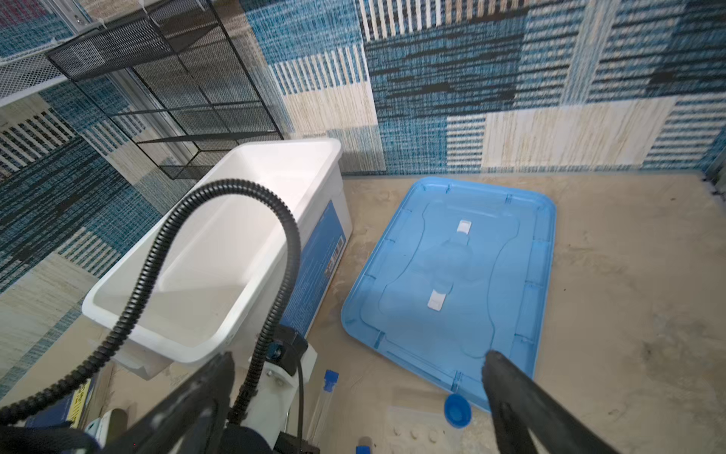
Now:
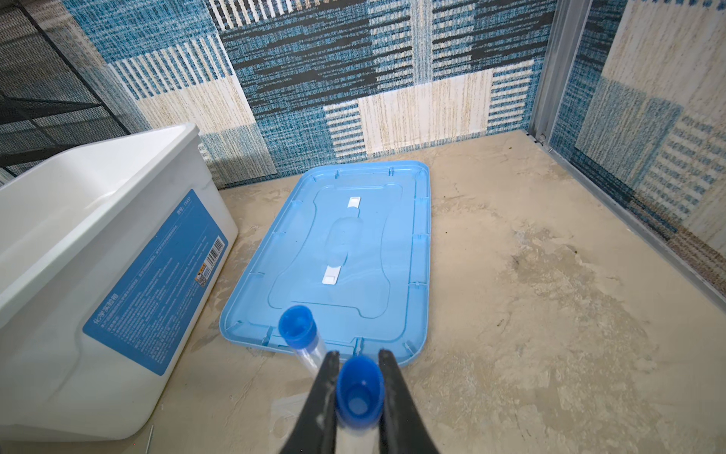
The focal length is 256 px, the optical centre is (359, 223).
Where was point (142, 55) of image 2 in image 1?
[295, 59]
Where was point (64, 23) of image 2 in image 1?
[244, 32]
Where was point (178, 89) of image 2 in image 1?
[318, 89]
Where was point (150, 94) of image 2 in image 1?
[294, 92]
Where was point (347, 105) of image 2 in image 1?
[473, 118]
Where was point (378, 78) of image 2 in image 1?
[516, 95]
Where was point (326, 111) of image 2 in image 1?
[448, 122]
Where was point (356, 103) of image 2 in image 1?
[484, 118]
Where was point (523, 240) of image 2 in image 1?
[663, 328]
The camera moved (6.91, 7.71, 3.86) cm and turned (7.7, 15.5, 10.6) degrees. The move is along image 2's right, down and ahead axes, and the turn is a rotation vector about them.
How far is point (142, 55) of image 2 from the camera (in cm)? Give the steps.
Match in image 1: (295, 59)
Lens distortion: small, but non-square pixels can throw off triangulation
Depth by eye: about 44.7 cm
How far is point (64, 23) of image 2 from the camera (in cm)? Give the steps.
Match in image 1: (244, 32)
Lens distortion: small, but non-square pixels can throw off triangulation
Depth by eye: about 41.6 cm
